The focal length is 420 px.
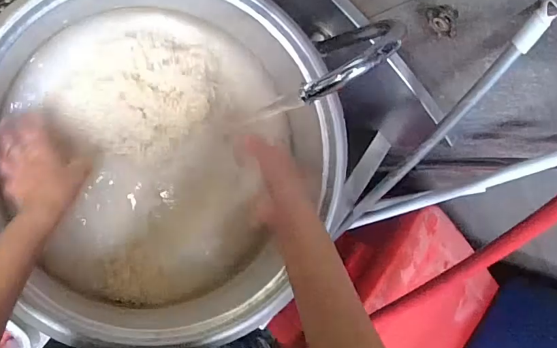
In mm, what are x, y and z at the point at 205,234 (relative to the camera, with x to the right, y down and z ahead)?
(-97, 81, 543)

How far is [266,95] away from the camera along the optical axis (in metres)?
0.547

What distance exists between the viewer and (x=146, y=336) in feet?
1.348

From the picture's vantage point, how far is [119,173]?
48.3 cm

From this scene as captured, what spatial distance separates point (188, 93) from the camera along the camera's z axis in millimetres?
468

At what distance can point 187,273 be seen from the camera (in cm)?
52.9

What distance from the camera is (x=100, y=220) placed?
0.479m

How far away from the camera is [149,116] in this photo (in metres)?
0.464

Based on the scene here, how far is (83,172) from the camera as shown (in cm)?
40.1

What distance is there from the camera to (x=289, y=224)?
15.78 inches
